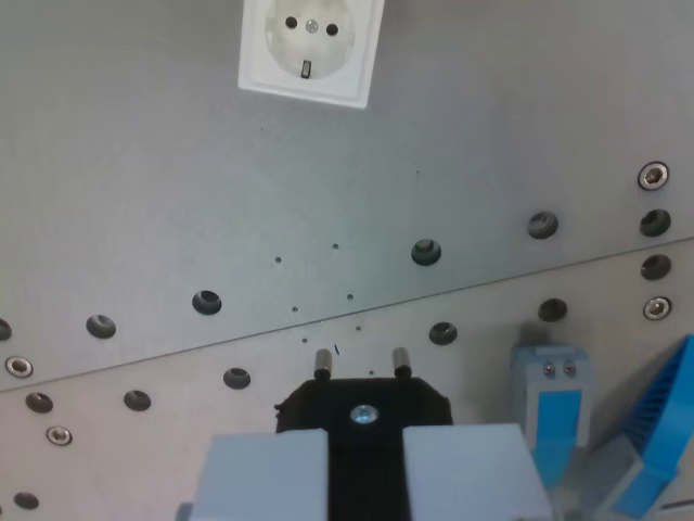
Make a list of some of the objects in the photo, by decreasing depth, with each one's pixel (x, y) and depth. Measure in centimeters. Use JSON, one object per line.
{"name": "blue plastic part", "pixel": [660, 427], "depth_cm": 42.7}
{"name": "blue plastic part", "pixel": [558, 413], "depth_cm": 40.5}
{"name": "white power socket", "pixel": [324, 51], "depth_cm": 30.9}

